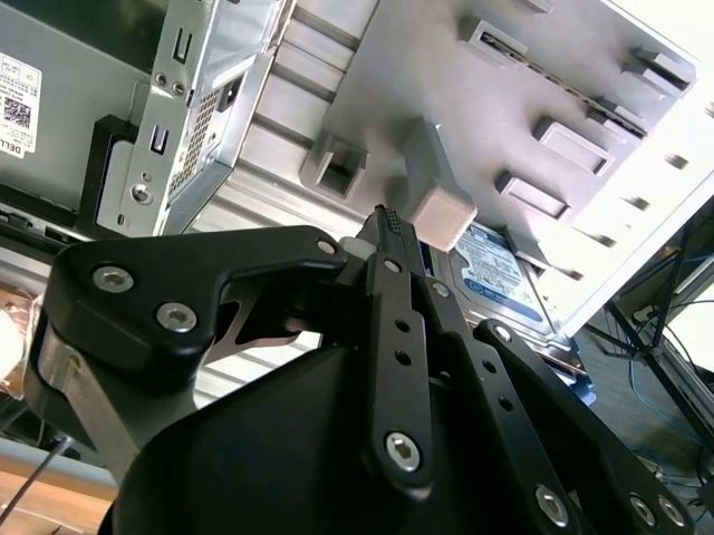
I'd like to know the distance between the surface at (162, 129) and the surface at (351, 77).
17.8 cm
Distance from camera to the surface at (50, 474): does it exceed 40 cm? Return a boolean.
true
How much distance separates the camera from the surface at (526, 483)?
6.7 cm
